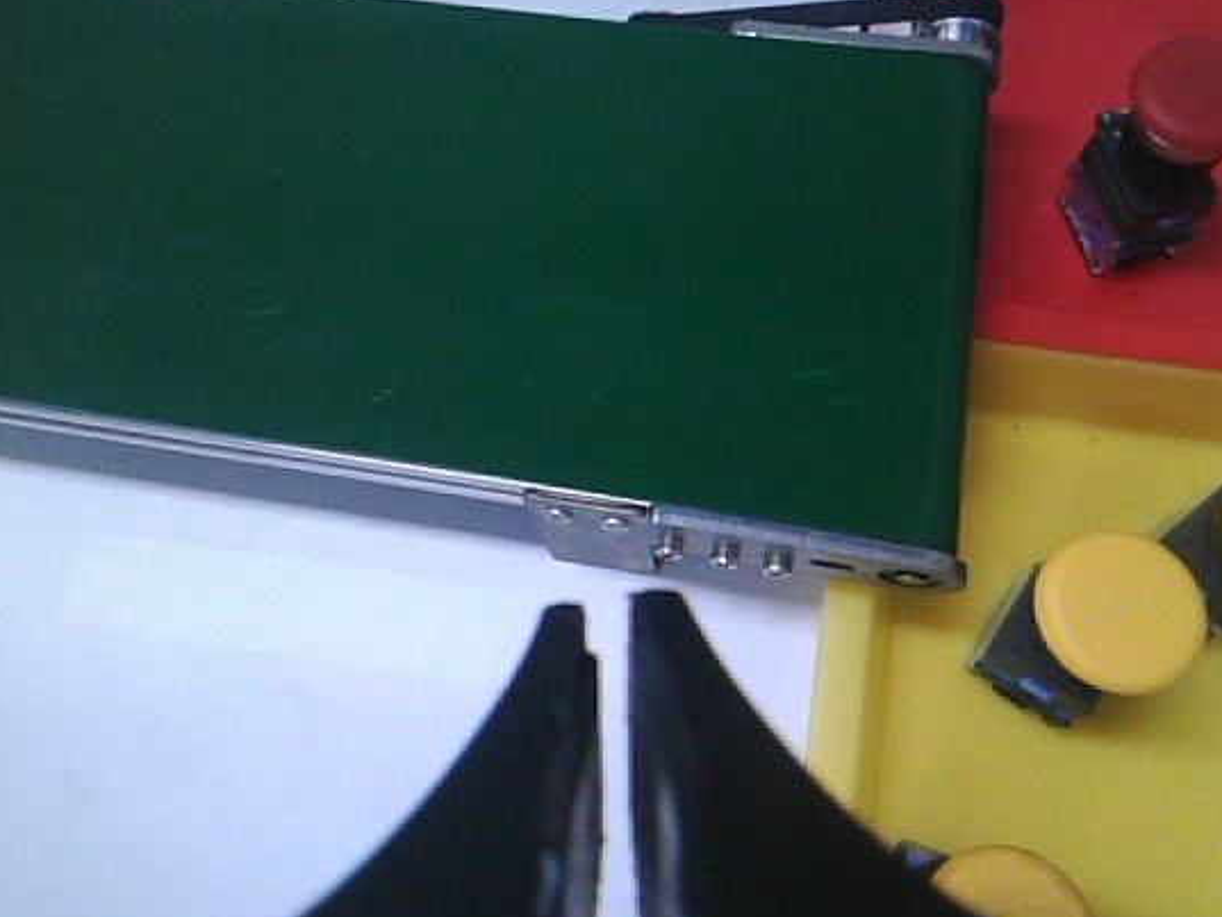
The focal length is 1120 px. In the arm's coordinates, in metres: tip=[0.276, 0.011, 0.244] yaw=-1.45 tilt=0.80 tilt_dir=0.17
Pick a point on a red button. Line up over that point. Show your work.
Red button: pixel (1204, 96)
Spot straight below the gripper: (673, 830)
Offset right in the image ≈ 0.157 m
Offset up in the image ≈ 0.183 m
Image right, in the arm's axes = (cos(yaw), sin(yaw)) = (cos(-1.45), sin(-1.45)) = (0.121, -0.993)
Image up, in the arm's axes = (-sin(yaw), cos(yaw)) = (0.993, 0.121)
Move = offset right * image right + offset up * image up = 0.157 * (0.121, -0.993) + 0.183 * (0.993, 0.121) = (0.201, -0.134) m
Goal = tip + move = (0.276, 0.011) + (0.201, -0.134) = (0.477, -0.123) m
Length of the move = sqrt(0.201^2 + (-0.134)^2) = 0.242 m
Lined up already (within 0.02 m)? 0.242 >= 0.02, so no
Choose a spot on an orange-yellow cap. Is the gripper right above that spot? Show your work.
Orange-yellow cap: pixel (1006, 884)
Spot straight below the gripper: (673, 830)
Offset right in the image ≈ 0.072 m
Offset up in the image ≈ -0.017 m
Image right, in the arm's axes = (cos(yaw), sin(yaw)) = (cos(-1.45), sin(-1.45)) = (0.121, -0.993)
Image up, in the arm's axes = (-sin(yaw), cos(yaw)) = (0.993, 0.121)
Move = offset right * image right + offset up * image up = 0.072 * (0.121, -0.993) + (-0.017) * (0.993, 0.121) = (-0.008, -0.074) m
Goal = tip + move = (0.276, 0.011) + (-0.008, -0.074) = (0.268, -0.063) m
Length of the move = sqrt((-0.008)^2 + (-0.074)^2) = 0.074 m
Lined up (within 0.02 m)? 0.074 >= 0.02, so no
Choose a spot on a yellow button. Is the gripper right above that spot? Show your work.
Yellow button: pixel (1118, 599)
Spot straight below the gripper: (673, 830)
Offset right in the image ≈ 0.108 m
Offset up in the image ≈ 0.044 m
Image right, in the arm's axes = (cos(yaw), sin(yaw)) = (cos(-1.45), sin(-1.45)) = (0.121, -0.993)
Image up, in the arm's axes = (-sin(yaw), cos(yaw)) = (0.993, 0.121)
Move = offset right * image right + offset up * image up = 0.108 * (0.121, -0.993) + 0.044 * (0.993, 0.121) = (0.057, -0.102) m
Goal = tip + move = (0.276, 0.011) + (0.057, -0.102) = (0.333, -0.091) m
Length of the move = sqrt(0.057^2 + (-0.102)^2) = 0.117 m
Lined up (within 0.02 m)? 0.117 >= 0.02, so no
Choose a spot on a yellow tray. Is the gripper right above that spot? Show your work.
Yellow tray: pixel (1184, 802)
Spot straight below the gripper: (673, 830)
Offset right in the image ≈ 0.143 m
Offset up in the image ≈ 0.005 m
Image right, in the arm's axes = (cos(yaw), sin(yaw)) = (cos(-1.45), sin(-1.45)) = (0.121, -0.993)
Image up, in the arm's axes = (-sin(yaw), cos(yaw)) = (0.993, 0.121)
Move = offset right * image right + offset up * image up = 0.143 * (0.121, -0.993) + 0.005 * (0.993, 0.121) = (0.022, -0.141) m
Goal = tip + move = (0.276, 0.011) + (0.022, -0.141) = (0.298, -0.130) m
Length of the move = sqrt(0.022^2 + (-0.141)^2) = 0.143 m
Lined up (within 0.02 m)? 0.143 >= 0.02, so no
